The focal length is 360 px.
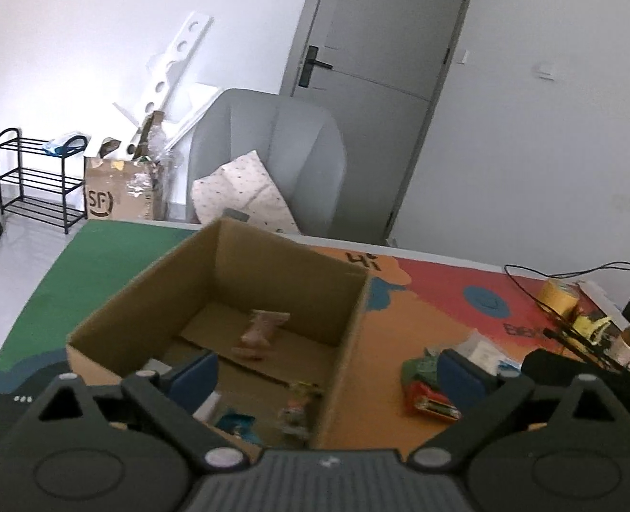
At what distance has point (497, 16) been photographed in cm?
130.3

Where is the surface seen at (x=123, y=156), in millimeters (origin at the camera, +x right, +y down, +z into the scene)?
(-933, -488, 1507)

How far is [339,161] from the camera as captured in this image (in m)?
1.03

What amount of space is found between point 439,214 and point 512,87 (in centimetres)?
75.5

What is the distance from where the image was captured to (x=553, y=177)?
3.351 feet

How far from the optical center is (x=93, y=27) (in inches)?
52.18

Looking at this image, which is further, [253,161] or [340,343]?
[253,161]

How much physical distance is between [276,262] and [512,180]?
1257 mm

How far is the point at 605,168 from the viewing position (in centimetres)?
79.4

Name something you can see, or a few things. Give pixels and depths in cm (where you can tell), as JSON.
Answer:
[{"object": "red packet", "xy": [431, 404], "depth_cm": 29.6}, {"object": "grey armchair", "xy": [270, 162], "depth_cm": 107.8}, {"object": "orange-wrapped snack", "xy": [261, 330], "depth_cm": 31.3}, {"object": "green packet", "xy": [421, 368], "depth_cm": 32.2}, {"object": "shoe rack", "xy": [37, 179], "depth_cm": 165.2}, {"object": "open cardboard box", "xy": [342, 327]}]

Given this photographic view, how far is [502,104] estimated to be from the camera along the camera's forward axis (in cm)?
130.4

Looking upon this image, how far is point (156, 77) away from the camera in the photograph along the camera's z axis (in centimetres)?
148.5

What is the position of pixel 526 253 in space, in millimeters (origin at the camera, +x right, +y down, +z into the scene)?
(767, -14, 1131)

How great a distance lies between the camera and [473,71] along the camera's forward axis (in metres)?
1.52

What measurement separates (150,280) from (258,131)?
2.946 feet

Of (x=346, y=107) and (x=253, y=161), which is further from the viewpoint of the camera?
(x=346, y=107)

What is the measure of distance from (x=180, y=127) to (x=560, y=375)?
5.972 feet

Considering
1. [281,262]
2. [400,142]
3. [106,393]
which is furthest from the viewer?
[400,142]
